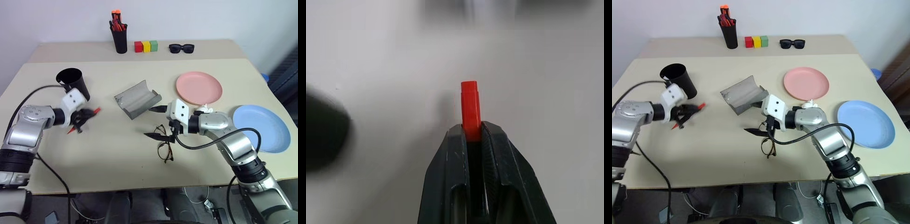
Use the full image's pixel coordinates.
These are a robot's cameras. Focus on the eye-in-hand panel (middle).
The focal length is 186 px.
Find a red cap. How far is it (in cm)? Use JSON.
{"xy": [470, 108], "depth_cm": 9.2}
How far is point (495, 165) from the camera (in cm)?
6.4
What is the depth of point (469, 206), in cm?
6.1
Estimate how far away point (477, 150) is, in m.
0.087
